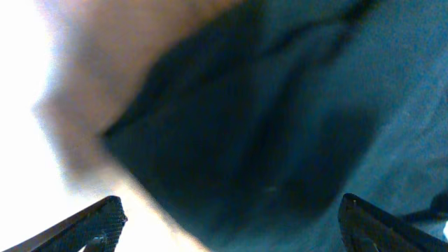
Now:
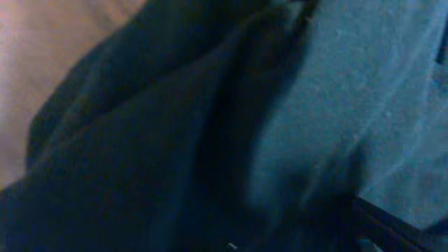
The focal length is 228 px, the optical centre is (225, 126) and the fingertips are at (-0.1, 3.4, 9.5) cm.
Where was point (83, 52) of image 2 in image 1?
[180, 35]
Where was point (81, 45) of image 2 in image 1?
[178, 29]
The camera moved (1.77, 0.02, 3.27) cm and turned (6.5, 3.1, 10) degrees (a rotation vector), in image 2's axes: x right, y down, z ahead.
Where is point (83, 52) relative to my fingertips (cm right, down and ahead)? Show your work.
Match in image 1: (180, 35)
Lens distortion: small
Without the rotation = (180, 35) rotated by (-6.5, -3.1, -10) degrees = (156, 73)
Parallax in x = 156 - 83 = 73 px
Pixels from centre = 156 - 225 = -69 px
Depth = (focal length * move right - pixels from centre * move ahead) / parallax = (228 * 1.77 - (-69) * 3.27) / 73 = (403.56 - (-225.63)) / 73 = 629.19 / 73 = 8.6 cm
Right of the camera ≈ -5.5 cm
Down from the camera ≈ -2.9 cm
Offset = (right, down, depth) - fingertips = (-5.5, -2.9, 8.6) - (-0.1, 3.4, 9.5) = (-5.4, -6.3, -0.9) cm
Between the fingers? no
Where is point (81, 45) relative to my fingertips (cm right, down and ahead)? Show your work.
Match in image 1: (178, 29)
Lens distortion: small
Without the rotation = (178, 29) rotated by (-6.5, -3.1, -10) degrees = (153, 67)
Parallax in x = 153 - 81 = 72 px
Pixels from centre = 153 - 225 = -72 px
Depth = (focal length * move right - pixels from centre * move ahead) / parallax = (228 * 1.77 - (-72) * 3.27) / 72 = (403.56 - (-235.44)) / 72 = 639 / 72 = 8.9 cm
Right of the camera = (x - centre x) * depth / focal length = (81 - 225) * 8.9 / 228 = -5.6 cm
Down from the camera = (y - centre y) * depth / focal length = (45 - 126) * 8.9 / 228 = -3.2 cm
Offset = (right, down, depth) - fingertips = (-5.6, -3.2, 8.9) - (-0.1, 3.4, 9.5) = (-5.5, -6.6, -0.6) cm
Between the fingers? no
